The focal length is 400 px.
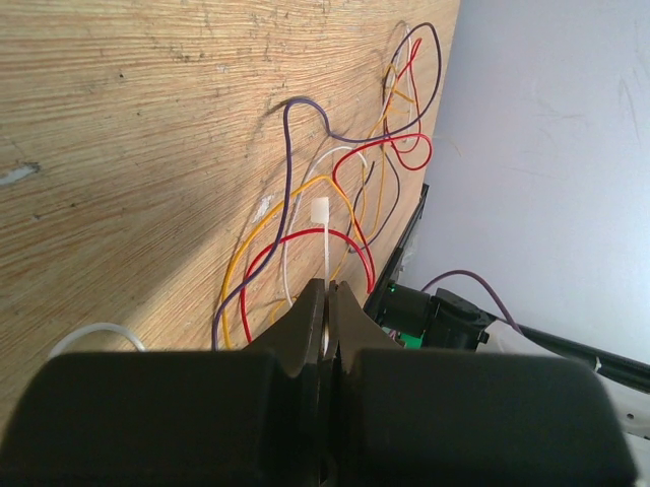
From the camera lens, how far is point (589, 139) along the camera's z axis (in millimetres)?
627

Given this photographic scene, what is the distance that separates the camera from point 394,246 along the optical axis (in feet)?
1.930

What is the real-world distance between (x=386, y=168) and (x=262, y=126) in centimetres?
24.8

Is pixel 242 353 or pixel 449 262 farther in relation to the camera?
pixel 449 262

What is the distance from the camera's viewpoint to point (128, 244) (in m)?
0.111

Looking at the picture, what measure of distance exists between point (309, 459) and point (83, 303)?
7.0 centimetres

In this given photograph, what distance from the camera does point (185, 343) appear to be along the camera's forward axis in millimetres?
151

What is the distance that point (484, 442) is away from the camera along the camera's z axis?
0.097ft

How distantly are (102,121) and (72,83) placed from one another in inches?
0.41

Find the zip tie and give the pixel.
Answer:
[325, 244]

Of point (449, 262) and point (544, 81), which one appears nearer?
point (544, 81)

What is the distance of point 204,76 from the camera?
12.1 centimetres

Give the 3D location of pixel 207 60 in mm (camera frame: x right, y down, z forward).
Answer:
(-36, -56, 120)

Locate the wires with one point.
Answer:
(287, 171)

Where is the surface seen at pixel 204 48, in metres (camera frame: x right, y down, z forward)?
(-0.036, -0.059, 0.118)

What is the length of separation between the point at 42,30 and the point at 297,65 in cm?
11.1

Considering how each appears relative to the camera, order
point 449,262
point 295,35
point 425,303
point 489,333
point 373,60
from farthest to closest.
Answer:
point 449,262 → point 425,303 → point 489,333 → point 373,60 → point 295,35

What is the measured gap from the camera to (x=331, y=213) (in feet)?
0.901

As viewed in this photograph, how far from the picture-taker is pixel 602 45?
1.845 ft
